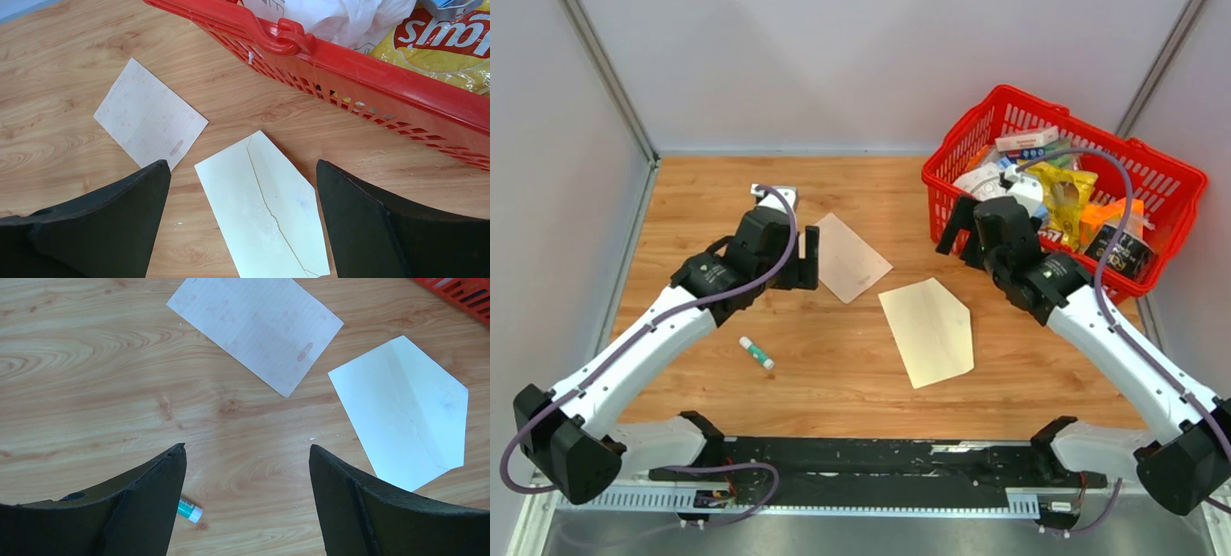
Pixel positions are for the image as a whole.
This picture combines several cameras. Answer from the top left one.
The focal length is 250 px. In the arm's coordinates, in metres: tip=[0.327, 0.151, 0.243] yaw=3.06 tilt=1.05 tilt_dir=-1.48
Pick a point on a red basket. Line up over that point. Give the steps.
Red basket: at (358, 63)
Spot straight below the gripper: (285, 170)
Gap right in the image ≈ 0.072 m
Gap up in the image ≈ 0.051 m
Image right, in the arm's axes = (cos(yaw), sin(yaw)) = (cos(3.06), sin(3.06)) = (-0.997, 0.082)
Image up, in the arm's axes = (-sin(yaw), cos(yaw)) = (-0.082, -0.997)
Move = gap right * image right + gap up * image up = 0.072 * (-0.997, 0.082) + 0.051 * (-0.082, -0.997) = (-0.076, -0.045) m
New position = tip + move = (0.327, 0.151) + (-0.076, -0.045) = (0.251, 0.106) m
Length of the move = sqrt((-0.076)^2 + (-0.045)^2) = 0.088 m
Already lined up (within 0.02 m)? 0.088 >= 0.02, so no
